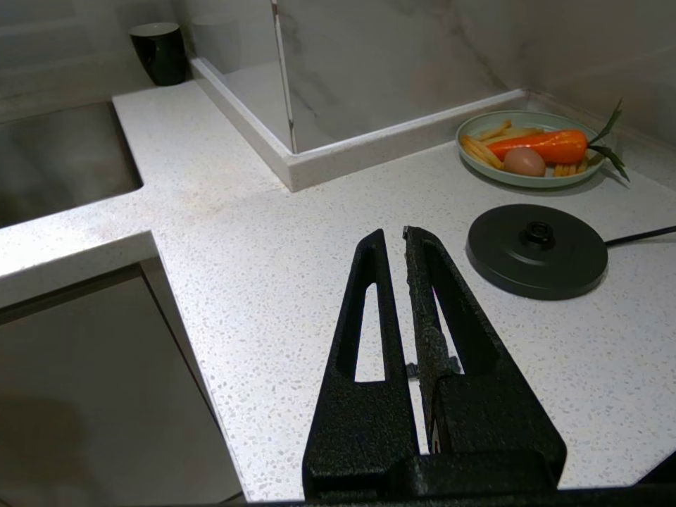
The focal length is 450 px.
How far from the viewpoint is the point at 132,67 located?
0.96 metres

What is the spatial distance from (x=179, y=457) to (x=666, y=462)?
772mm

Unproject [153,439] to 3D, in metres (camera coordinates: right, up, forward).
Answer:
(-0.304, -0.309, 0.772)

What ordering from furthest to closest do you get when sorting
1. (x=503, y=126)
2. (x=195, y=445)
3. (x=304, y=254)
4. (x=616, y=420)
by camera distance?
(x=195, y=445)
(x=503, y=126)
(x=304, y=254)
(x=616, y=420)

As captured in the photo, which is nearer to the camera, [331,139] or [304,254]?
[304,254]

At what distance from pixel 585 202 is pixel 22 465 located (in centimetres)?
83.9

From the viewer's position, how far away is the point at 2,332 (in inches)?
21.48

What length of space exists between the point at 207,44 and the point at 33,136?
1.252 ft

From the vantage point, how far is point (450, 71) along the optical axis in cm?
61.2

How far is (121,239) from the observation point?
1.776 feet

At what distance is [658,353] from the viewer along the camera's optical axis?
0.36m

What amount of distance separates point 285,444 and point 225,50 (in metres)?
0.57

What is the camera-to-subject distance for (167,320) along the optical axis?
653mm

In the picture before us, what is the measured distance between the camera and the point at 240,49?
616 mm

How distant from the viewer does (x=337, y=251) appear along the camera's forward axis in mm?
496

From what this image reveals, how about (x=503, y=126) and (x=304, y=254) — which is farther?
(x=503, y=126)

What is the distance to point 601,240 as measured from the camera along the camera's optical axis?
45.2cm

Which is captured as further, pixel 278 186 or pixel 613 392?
pixel 278 186

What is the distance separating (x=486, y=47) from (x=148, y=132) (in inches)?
21.03

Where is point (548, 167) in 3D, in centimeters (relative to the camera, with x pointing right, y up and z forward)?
(27.1, 11.1, 56.9)

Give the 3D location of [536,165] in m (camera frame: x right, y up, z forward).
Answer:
(0.240, 0.106, 0.534)

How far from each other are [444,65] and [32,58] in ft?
2.58

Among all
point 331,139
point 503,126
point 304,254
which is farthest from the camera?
point 503,126
